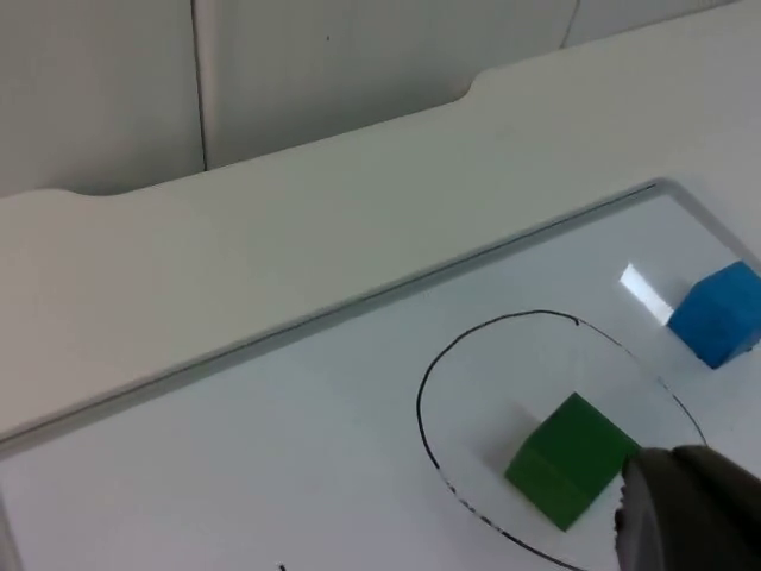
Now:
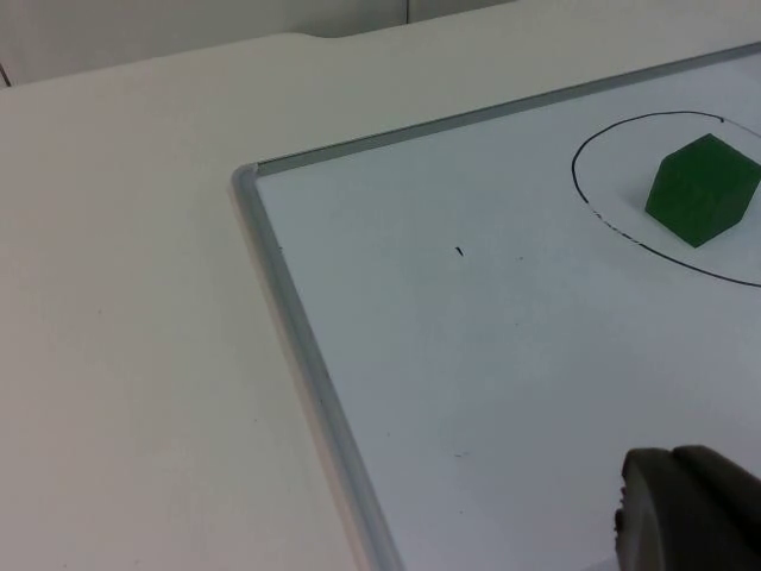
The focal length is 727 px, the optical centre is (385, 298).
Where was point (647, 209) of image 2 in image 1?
[507, 476]
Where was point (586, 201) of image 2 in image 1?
[437, 466]
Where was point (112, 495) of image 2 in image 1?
out of view
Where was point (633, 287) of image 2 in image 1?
out of view
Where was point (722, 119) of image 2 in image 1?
[577, 321]
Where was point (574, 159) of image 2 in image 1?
[419, 396]
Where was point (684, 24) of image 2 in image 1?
[527, 175]
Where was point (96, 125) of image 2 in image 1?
out of view
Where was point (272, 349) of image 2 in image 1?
out of view
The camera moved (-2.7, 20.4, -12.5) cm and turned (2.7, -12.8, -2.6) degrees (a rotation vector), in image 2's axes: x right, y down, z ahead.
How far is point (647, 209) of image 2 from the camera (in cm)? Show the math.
In image 1: (507, 476)
Lens distortion: small
With the camera's turn undone = (507, 476) rotated by (-2.7, 12.8, 2.6) degrees = (677, 536)
Parallax in y = 536 − 209 = 327 px
Pixels from centre = 536 − 298 = 238 px
Depth = (focal length × move down − pixels from centre × move ahead) ÷ parallax = (727 × 20.4 − 238 × (-12.5)) ÷ 327 = (14830.8 − (-2975)) ÷ 327 = 17805.8 ÷ 327 = 54.5 cm
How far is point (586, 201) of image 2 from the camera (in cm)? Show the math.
In image 1: (437, 466)
Lens distortion: small
With the camera's turn undone = (437, 466) rotated by (-2.7, 12.8, 2.6) degrees = (598, 517)
Parallax in y = 517 − 201 = 316 px
Pixels from centre = 517 − 298 = 219 px
Depth = (focal length × move down − pixels from centre × move ahead) ÷ parallax = (727 × 20.4 − 219 × (-12.5)) ÷ 316 = (14830.8 − (-2737.5)) ÷ 316 = 17568.3 ÷ 316 = 55.6 cm
